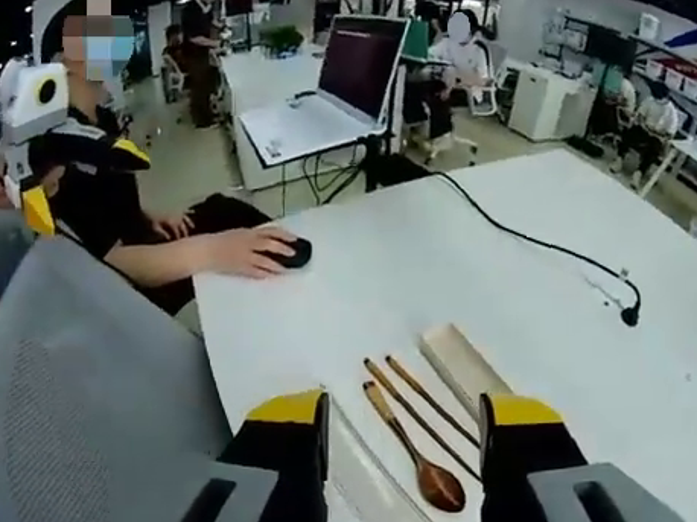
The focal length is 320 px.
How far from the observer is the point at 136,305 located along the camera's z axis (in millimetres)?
362

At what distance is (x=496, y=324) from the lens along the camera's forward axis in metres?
0.424

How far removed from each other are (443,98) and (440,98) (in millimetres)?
23

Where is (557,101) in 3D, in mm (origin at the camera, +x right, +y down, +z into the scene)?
(2212, -1758, 2635)

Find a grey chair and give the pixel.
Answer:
[92,413]

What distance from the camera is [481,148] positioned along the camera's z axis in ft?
8.729

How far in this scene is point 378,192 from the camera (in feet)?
2.286

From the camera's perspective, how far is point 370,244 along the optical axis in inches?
22.42

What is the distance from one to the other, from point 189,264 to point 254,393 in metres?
0.260

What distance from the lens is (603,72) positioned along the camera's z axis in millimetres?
2530

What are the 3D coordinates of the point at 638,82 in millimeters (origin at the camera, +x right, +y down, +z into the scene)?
(3652, -2351, 2382)

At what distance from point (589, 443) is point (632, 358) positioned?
0.178m

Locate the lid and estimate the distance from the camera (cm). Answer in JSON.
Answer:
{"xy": [381, 481], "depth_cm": 28.4}

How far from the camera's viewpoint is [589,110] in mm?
2906

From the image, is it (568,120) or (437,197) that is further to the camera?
(568,120)

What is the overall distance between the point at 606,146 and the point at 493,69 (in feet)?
7.449

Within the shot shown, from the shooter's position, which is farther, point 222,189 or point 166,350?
point 222,189

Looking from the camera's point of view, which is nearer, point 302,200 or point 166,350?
point 166,350

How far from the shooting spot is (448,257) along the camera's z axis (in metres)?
0.534
